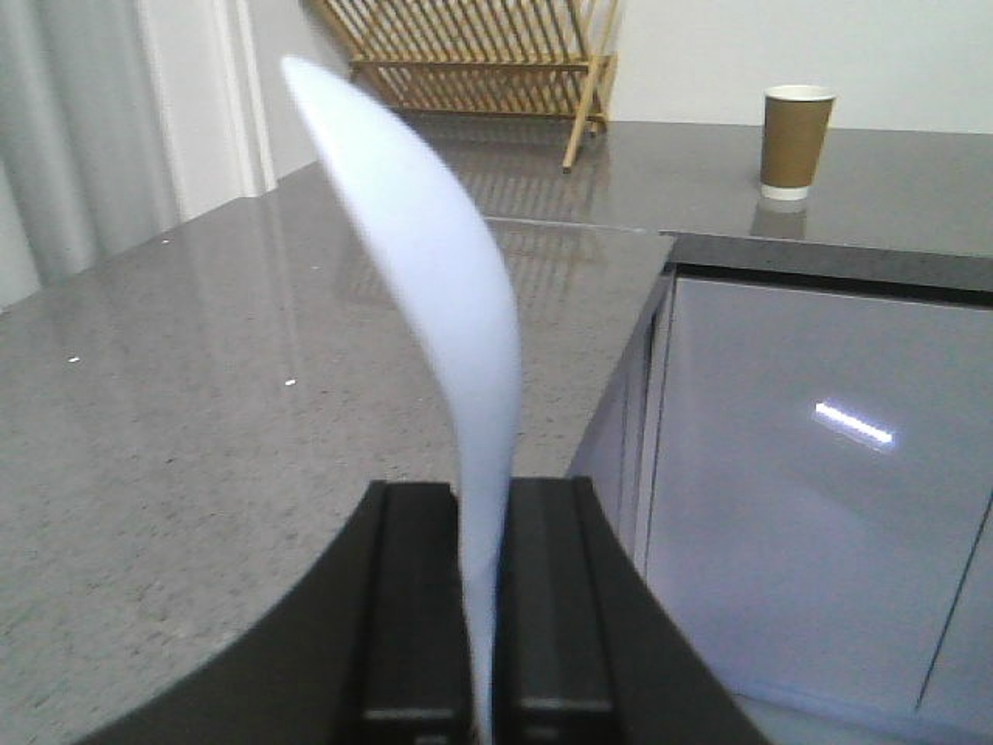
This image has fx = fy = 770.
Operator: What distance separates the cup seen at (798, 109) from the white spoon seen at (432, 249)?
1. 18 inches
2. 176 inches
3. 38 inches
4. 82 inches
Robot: 3
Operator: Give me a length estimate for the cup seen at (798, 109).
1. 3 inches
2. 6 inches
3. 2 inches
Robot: 2
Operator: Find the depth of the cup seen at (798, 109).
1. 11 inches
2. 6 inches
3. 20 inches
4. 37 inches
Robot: 4
